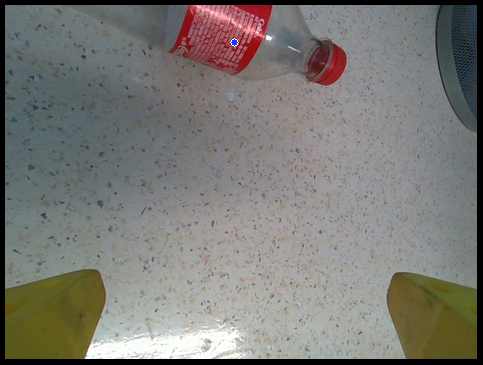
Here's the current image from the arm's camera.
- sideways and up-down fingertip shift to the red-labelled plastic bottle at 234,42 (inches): left: 0.3, up: 2.7
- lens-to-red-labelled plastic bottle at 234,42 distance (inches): 6.1
